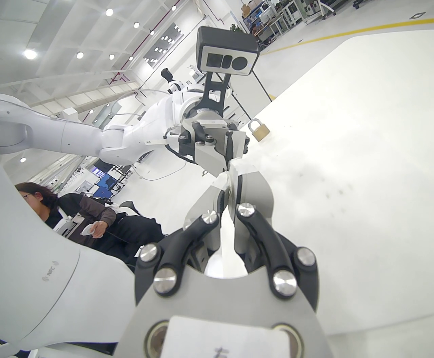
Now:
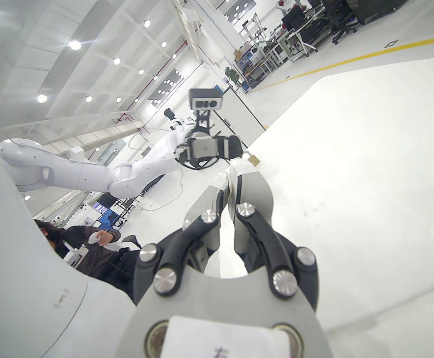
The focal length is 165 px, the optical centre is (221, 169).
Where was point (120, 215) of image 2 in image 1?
[118, 180]
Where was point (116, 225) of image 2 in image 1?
[114, 189]
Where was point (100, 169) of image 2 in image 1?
[86, 130]
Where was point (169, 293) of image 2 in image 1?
on the gripper
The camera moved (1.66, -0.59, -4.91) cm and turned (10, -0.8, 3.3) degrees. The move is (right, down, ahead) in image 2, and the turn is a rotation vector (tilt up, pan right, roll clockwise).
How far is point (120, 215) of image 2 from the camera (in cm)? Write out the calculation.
Match in image 1: (118, 180)
Lens distortion: too large to triangulate
Depth: about 586.5 cm
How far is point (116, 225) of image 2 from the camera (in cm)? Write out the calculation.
Match in image 1: (114, 189)
Lens distortion: too large to triangulate
Depth: about 555.5 cm
